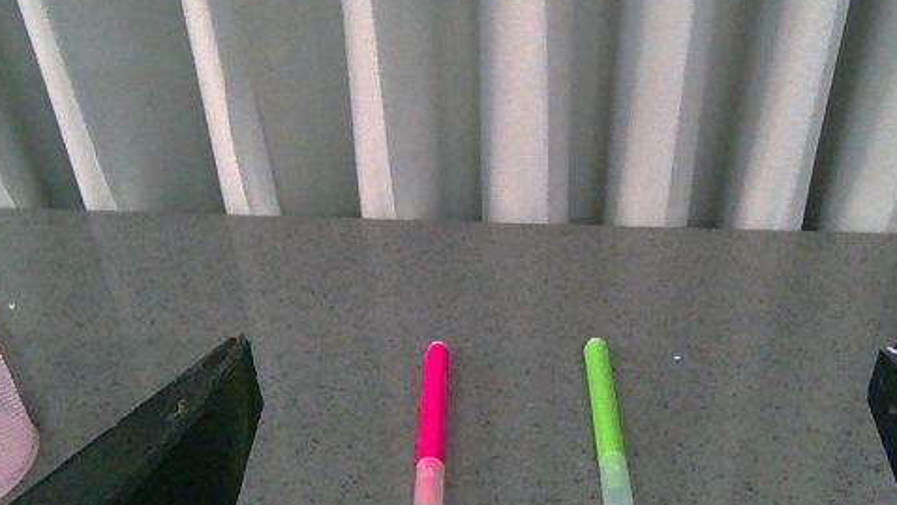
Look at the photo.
Should the TCP slide left or right to align with the pink pen? left
Say the depth of the pink pen. Give it in centimeters. Leave out the unit. 44.5
How far up or down in the gripper frame must the TCP shift to be aligned with the pink pen? Give it in centimeters. Leave out the unit. Count up as positive. -26.4
